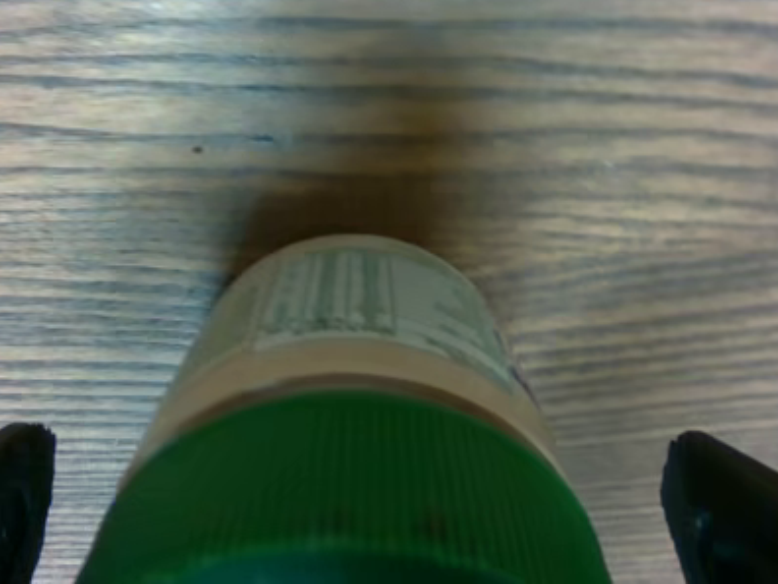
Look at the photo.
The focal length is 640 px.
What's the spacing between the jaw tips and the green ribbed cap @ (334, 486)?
3.5 centimetres

